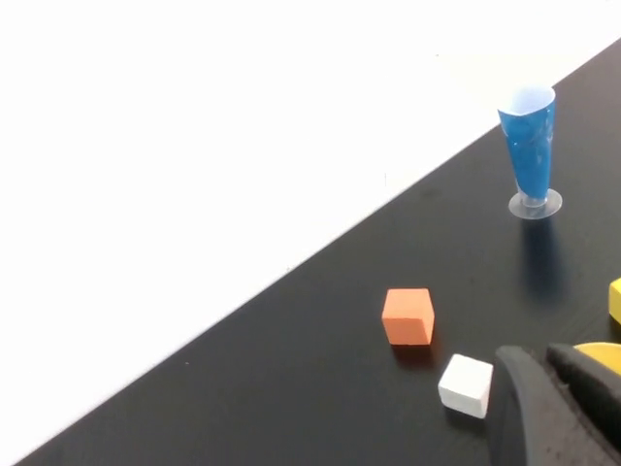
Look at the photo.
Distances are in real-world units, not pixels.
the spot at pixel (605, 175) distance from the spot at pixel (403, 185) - 22.5 cm.
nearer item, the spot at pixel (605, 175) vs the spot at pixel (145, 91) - The spot at pixel (145, 91).
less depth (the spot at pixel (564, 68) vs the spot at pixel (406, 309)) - The spot at pixel (406, 309).
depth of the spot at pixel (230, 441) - 51.5 cm.
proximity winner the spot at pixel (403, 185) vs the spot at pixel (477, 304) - The spot at pixel (477, 304).
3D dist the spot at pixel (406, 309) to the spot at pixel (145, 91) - 29.8 cm.
